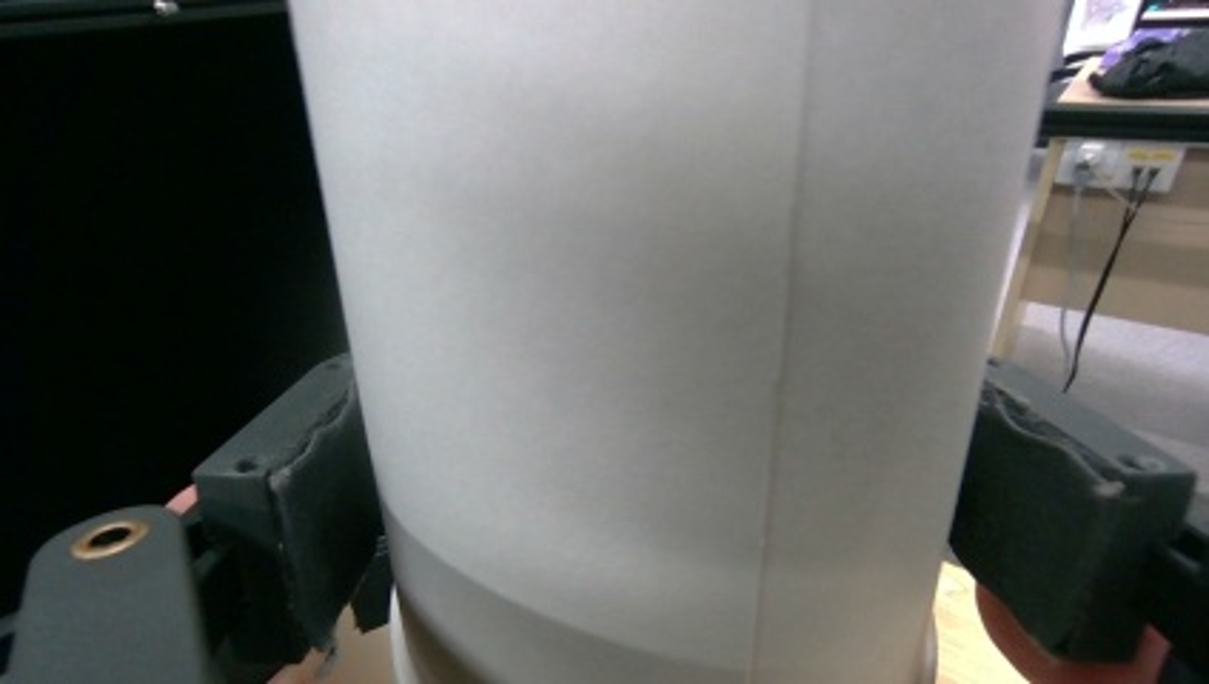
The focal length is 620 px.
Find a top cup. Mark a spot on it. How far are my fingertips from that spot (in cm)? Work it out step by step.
Where the fingertips would meet: at (651, 377), depth: about 11.2 cm
Top cup: at (571, 314), depth: about 4.8 cm
Ahead = object depth - fingertip depth = 4.8 - 11.2 = -6.4 cm
Right of the fingertips: about -1.1 cm
Down from the fingertips: about -0.9 cm
Straight-line distance = sqrt(ahead^2 + right^2 + down^2) = sqrt((-6.4)^2 + (-1.1)^2 + (-0.9)^2) = 6.6 cm
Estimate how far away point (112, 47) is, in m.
0.779
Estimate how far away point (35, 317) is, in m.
0.776
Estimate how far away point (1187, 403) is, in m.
1.499
